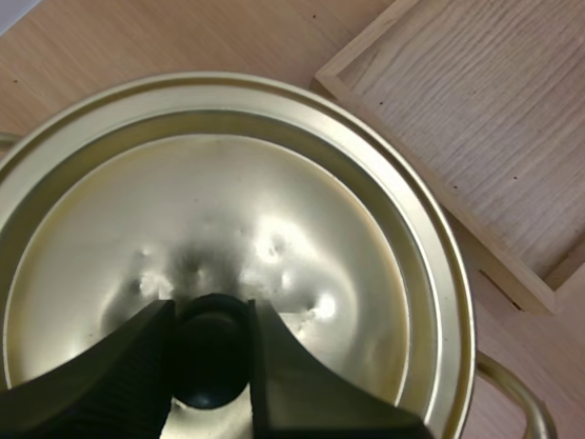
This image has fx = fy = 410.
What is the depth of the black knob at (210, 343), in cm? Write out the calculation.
Actual size ≈ 3.4 cm
Edges: (210, 295), (210, 408)
Apparent size = 408 − 295 = 113 px
Distance from the camera = focal length × actual size ÷ apparent size = 410 × 3.4 ÷ 113 = 12.3 cm
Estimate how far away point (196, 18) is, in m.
0.23
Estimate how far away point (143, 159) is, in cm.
14.3
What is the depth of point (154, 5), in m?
0.23
